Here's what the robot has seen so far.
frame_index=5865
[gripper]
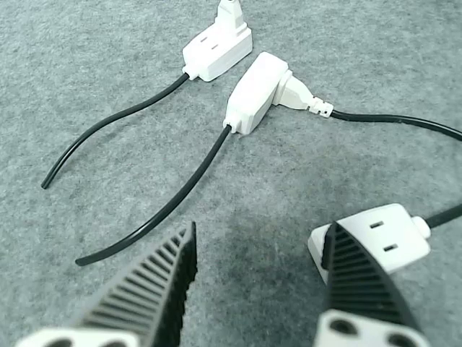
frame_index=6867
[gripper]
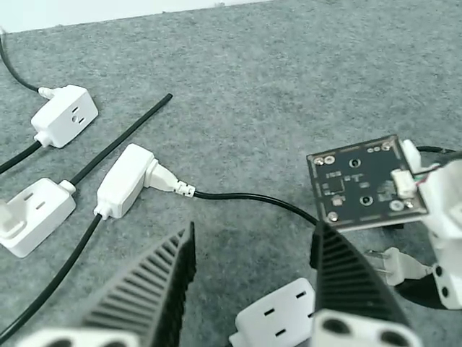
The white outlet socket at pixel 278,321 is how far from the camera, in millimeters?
Approximately 184 mm
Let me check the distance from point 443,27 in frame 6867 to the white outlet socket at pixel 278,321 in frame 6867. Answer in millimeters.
Approximately 459 mm
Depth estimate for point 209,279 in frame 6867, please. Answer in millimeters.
Approximately 215 mm
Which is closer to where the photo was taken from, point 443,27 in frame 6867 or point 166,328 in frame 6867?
Point 166,328 in frame 6867
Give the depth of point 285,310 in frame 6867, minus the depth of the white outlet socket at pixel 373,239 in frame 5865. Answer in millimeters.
33 mm
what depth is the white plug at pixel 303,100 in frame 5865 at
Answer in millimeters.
Approximately 211 mm
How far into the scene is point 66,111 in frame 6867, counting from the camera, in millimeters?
Approximately 262 mm
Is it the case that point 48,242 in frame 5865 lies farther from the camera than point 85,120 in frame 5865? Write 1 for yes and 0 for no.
0
